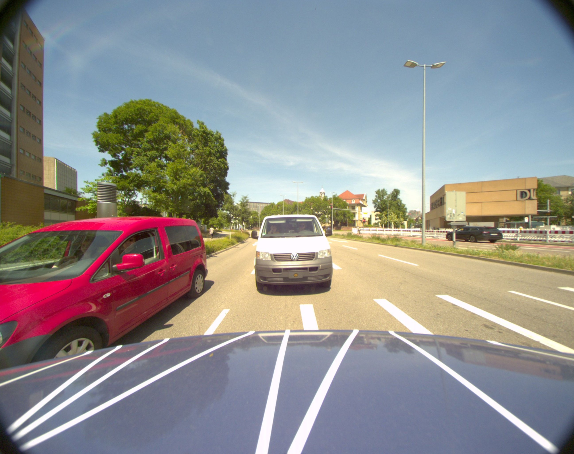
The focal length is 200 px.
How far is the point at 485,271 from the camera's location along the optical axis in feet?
22.4

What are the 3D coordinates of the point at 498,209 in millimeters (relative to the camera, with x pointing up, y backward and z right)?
(2614, -26837, 28029)

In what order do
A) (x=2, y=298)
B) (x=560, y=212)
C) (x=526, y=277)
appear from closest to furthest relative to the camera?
(x=2, y=298), (x=526, y=277), (x=560, y=212)

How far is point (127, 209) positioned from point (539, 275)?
4273 cm

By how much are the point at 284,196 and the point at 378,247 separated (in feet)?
183

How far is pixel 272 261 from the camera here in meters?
4.38

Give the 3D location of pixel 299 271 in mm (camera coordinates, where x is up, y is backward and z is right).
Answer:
(-901, -4360, 250)

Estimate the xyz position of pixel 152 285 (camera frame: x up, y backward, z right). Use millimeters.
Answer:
(-860, -3103, -2081)

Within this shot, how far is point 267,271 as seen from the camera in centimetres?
429

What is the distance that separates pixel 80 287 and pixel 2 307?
0.52m

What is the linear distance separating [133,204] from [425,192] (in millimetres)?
42524

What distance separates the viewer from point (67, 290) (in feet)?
7.09

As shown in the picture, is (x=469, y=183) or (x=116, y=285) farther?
(x=469, y=183)

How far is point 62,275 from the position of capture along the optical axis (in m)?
3.09

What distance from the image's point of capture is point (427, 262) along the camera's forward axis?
8.73 meters

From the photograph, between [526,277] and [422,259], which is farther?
[422,259]

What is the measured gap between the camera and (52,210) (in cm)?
1884

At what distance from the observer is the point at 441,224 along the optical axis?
32.6 m

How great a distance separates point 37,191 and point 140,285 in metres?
23.6

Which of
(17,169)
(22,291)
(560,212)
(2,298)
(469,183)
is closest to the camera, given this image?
(2,298)

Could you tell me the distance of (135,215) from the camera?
3363 cm

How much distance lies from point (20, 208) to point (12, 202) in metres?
0.82

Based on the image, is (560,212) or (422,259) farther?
(560,212)
